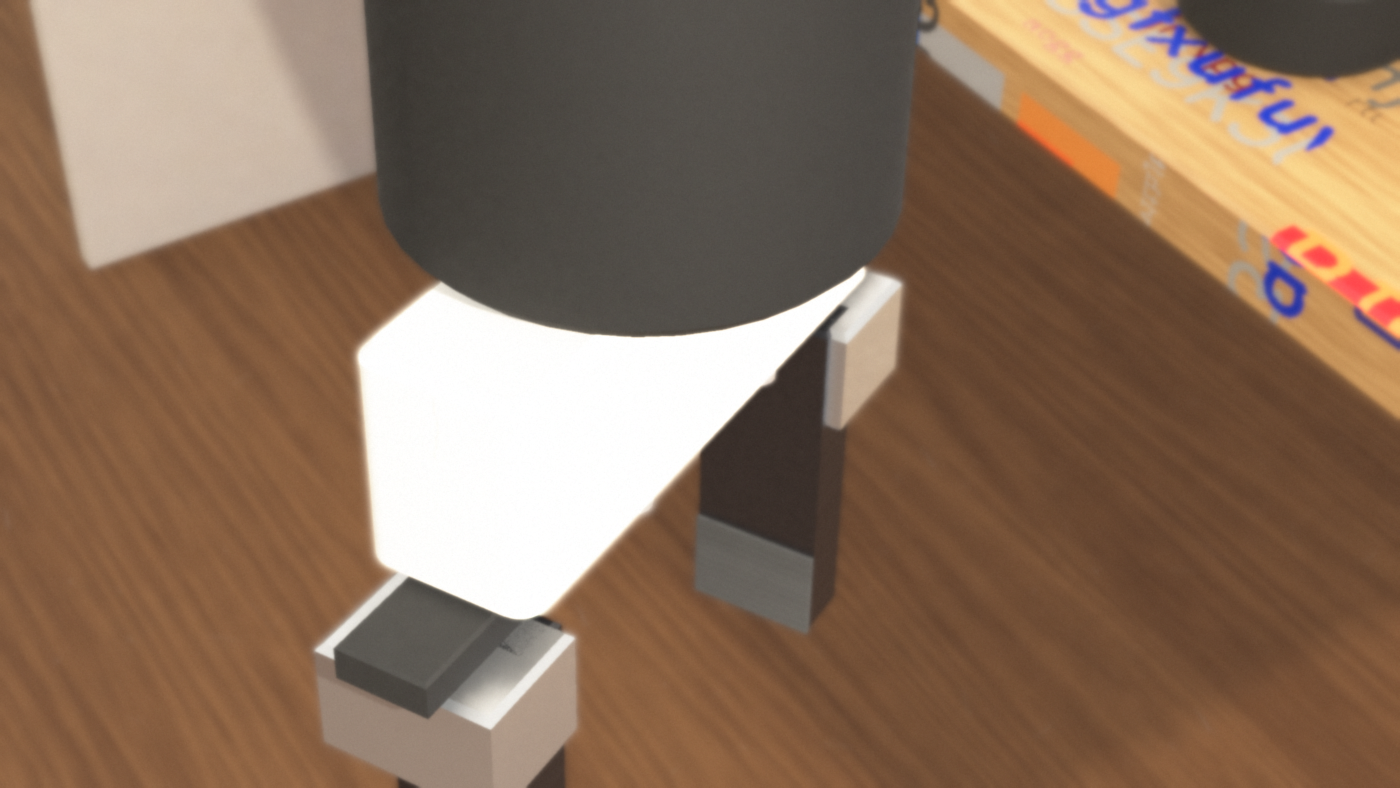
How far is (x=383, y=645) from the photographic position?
11.02 inches

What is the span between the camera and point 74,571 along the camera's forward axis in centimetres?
171.9

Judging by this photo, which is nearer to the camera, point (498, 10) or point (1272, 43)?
point (498, 10)

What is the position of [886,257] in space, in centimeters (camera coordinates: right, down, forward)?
(16.6, -12.2, 202.6)

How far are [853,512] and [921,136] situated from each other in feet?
1.705

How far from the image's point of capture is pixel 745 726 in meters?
1.618

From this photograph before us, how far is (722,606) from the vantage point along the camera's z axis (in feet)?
5.592

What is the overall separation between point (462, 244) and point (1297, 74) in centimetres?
51.2

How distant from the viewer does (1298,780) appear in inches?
62.62

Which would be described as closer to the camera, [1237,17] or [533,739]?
[533,739]

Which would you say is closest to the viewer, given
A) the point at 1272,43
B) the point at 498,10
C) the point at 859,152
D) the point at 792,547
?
the point at 498,10

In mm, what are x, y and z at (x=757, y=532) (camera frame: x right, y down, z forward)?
(9, 23, 375)

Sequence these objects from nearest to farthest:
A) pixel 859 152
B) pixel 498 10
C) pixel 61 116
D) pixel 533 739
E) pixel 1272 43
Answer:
1. pixel 498 10
2. pixel 859 152
3. pixel 533 739
4. pixel 1272 43
5. pixel 61 116

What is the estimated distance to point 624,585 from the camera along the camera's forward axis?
1719 millimetres

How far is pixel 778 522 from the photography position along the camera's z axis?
37.1 centimetres

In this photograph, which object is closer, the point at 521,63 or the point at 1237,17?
the point at 521,63

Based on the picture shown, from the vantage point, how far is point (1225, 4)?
724 mm

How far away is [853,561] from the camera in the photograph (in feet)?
5.716

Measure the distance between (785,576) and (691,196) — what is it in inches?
5.07

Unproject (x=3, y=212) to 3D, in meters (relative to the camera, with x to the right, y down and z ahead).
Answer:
(-0.628, -0.164, 2.050)

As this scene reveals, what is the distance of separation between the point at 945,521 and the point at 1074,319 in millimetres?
283
